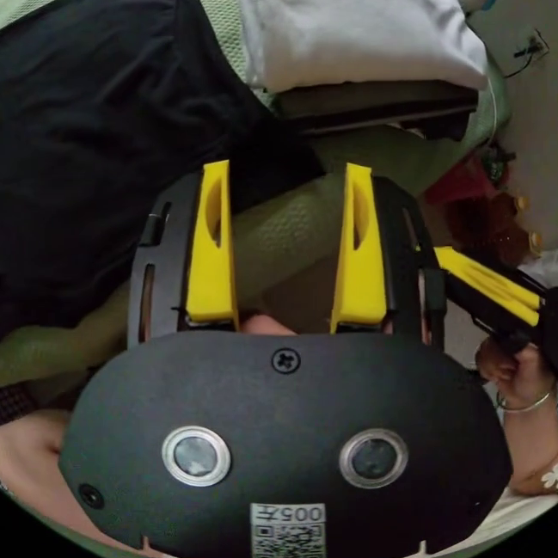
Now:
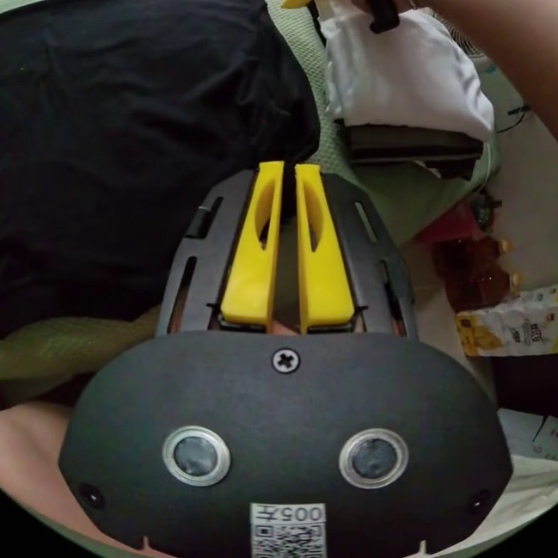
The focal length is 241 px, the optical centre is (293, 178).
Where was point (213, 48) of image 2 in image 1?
[125, 39]
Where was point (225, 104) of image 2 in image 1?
[135, 97]
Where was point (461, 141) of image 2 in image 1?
[443, 91]
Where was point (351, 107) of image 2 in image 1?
[263, 70]
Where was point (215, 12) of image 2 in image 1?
out of view
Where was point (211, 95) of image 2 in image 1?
[121, 90]
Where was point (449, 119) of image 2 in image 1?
[414, 66]
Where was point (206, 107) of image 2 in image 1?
[116, 105]
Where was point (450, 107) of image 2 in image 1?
[414, 48]
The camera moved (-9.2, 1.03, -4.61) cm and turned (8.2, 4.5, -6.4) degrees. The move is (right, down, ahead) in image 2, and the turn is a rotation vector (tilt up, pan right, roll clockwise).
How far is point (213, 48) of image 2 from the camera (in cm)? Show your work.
Match in image 1: (125, 39)
Lens distortion: too large to triangulate
Estimated depth ≈ 26.0 cm
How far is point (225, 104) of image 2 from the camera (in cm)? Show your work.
Match in image 1: (135, 97)
Lens distortion: too large to triangulate
Estimated depth ≈ 24.7 cm
